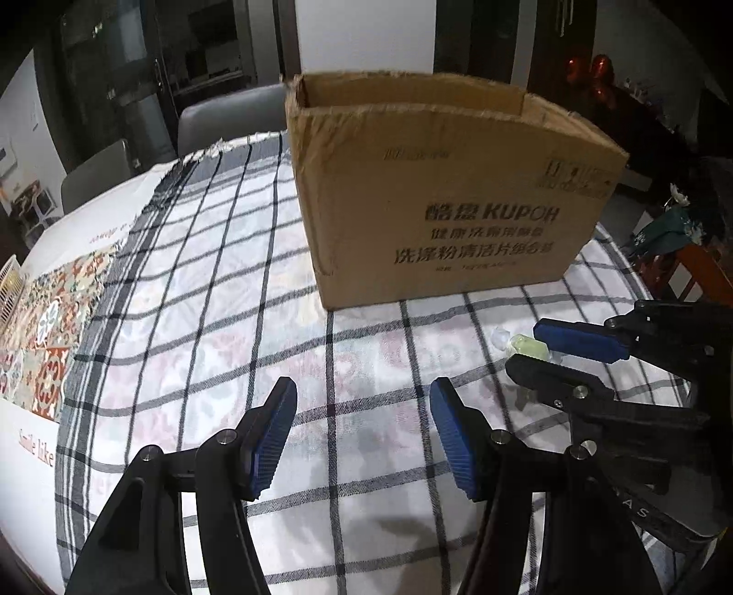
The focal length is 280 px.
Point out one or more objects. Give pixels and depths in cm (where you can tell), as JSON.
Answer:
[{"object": "open cardboard box", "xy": [439, 192], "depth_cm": 13.8}, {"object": "patterned mat", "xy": [49, 321]}]

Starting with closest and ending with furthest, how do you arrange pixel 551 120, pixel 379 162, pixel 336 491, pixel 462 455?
pixel 462 455, pixel 379 162, pixel 336 491, pixel 551 120

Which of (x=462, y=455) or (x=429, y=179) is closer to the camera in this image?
(x=462, y=455)

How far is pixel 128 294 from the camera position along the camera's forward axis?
9.55 inches

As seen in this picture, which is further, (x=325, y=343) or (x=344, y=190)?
(x=325, y=343)

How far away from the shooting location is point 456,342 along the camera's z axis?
0.20 metres

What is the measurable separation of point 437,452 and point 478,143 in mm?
179

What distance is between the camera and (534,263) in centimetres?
20.3

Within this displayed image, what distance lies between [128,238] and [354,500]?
454 mm

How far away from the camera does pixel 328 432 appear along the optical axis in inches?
6.62

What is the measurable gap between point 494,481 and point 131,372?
279 mm

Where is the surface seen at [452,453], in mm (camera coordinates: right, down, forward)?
(30, 49, 85)

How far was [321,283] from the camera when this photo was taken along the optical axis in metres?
0.19

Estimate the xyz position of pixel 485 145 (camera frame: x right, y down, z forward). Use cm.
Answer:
(6.1, -8.3, 11.4)

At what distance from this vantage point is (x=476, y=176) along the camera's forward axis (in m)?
0.13

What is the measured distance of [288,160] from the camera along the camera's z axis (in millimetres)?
390

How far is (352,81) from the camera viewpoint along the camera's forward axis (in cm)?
18.4

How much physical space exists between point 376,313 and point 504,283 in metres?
0.12
